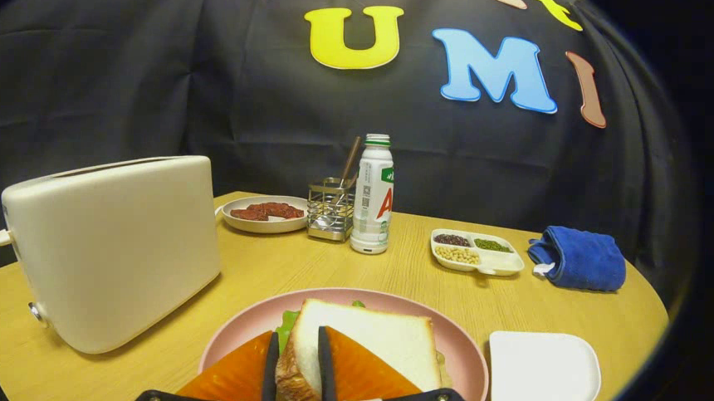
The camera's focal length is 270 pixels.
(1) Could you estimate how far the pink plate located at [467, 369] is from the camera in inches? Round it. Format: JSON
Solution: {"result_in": 6}
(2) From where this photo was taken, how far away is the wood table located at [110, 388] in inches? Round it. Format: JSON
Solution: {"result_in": 3}
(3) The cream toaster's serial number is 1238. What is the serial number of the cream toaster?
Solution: The cream toaster's serial number is 1238.
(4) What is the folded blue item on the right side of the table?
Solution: It looks like a folded blue towel.
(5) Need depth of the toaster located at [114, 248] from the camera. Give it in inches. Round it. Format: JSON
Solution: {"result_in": 6}
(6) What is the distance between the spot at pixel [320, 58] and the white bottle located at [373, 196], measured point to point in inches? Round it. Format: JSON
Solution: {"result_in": 23}
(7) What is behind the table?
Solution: A black cloth backdrop with colourful letters
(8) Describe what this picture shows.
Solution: An orange-tipped gripper is at a sandwich on a pink plate, on a wooden table with a cream toaster, a white bottle, small dishes of food and a blue cloth.
